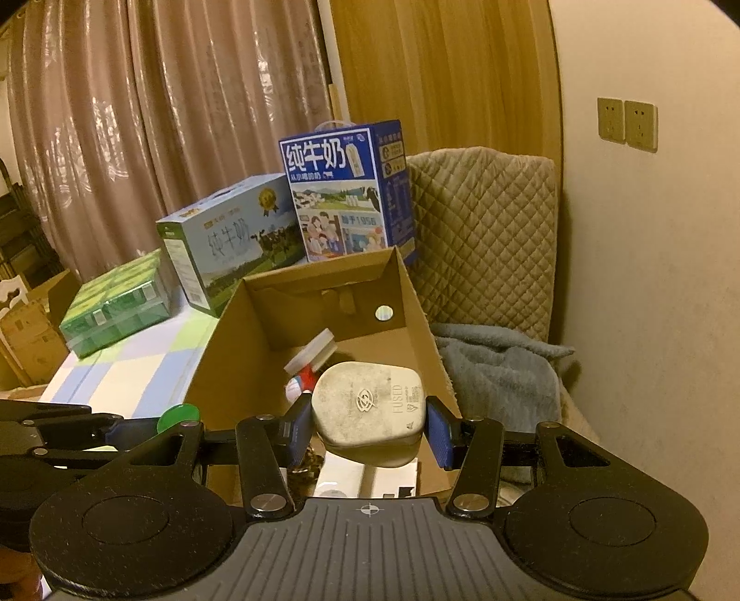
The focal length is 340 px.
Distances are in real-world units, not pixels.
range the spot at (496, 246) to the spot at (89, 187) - 1891 mm
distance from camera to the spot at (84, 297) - 620 mm
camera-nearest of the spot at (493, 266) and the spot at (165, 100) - the spot at (493, 266)
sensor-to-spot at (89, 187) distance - 1258 mm
